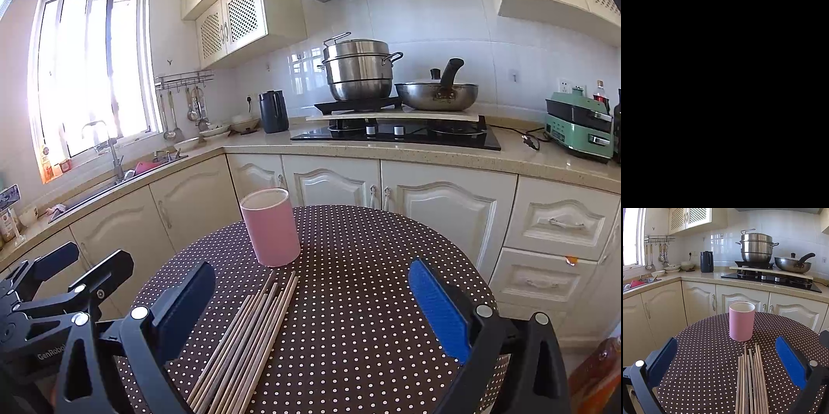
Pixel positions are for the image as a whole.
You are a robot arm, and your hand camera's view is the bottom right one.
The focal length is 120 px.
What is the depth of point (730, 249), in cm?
136.0
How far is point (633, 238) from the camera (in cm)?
98.9
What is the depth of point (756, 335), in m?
0.411
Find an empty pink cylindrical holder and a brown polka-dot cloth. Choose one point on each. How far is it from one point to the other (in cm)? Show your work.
Empty pink cylindrical holder: at (741, 321), depth ≈ 35.9 cm
Brown polka-dot cloth: at (705, 348), depth ≈ 35.1 cm
Gap across the image ≈ 14.2 cm
Depth gap = 35.9 - 35.1 = 0.8 cm
Straight-line distance = sqrt(gap across the image^2 + depth gap^2) = sqrt(14.2^2 + 0.8^2) = 14.2 cm
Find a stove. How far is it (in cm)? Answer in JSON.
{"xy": [771, 278], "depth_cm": 84.8}
